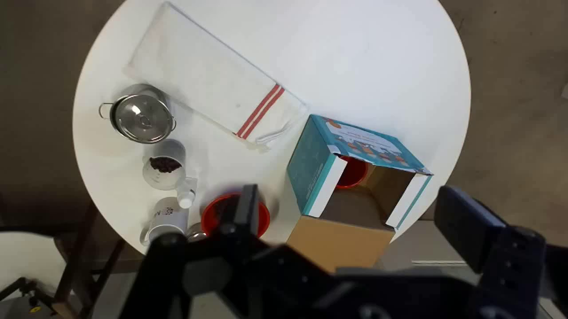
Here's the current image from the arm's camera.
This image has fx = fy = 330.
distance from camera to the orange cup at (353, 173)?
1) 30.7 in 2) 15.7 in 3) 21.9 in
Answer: 1)
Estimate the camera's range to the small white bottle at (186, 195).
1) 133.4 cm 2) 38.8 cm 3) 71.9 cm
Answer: 3)
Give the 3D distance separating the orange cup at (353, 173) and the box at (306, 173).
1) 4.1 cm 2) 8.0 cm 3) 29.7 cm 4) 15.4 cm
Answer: 4)
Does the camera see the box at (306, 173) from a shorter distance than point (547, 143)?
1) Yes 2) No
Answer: 1)
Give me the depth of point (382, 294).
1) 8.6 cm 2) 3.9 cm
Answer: 1)
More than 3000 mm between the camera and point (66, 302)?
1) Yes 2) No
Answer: 2)
